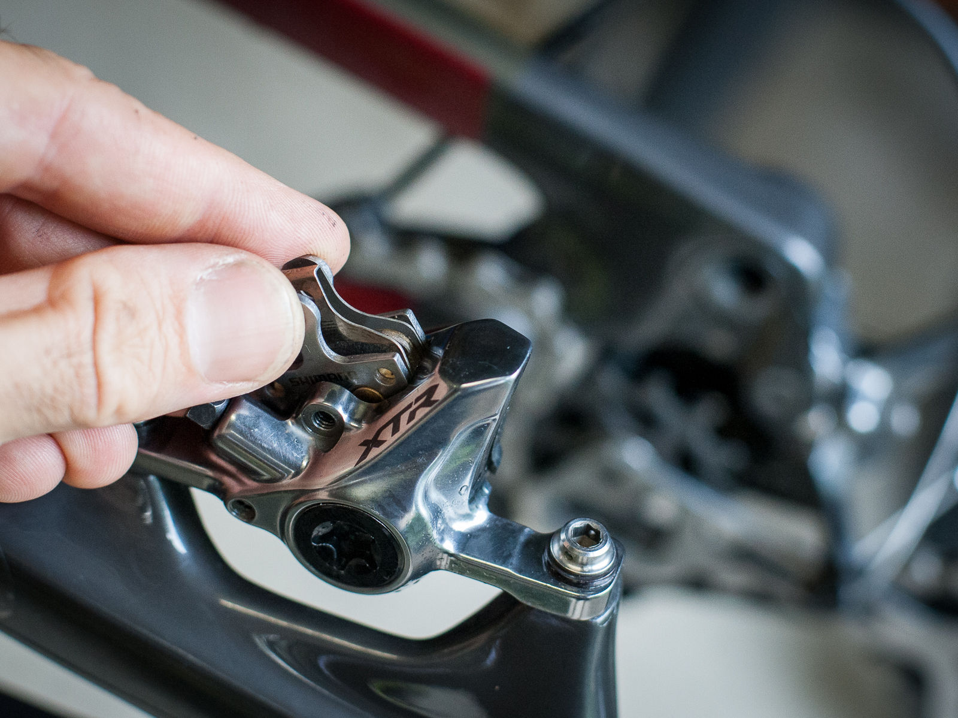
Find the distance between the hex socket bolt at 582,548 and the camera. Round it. Approximately 8 in.
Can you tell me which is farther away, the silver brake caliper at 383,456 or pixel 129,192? Pixel 129,192.
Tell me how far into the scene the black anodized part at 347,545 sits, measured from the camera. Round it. Approximately 8 in.
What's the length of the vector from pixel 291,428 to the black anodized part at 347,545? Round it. Approximately 1 in.
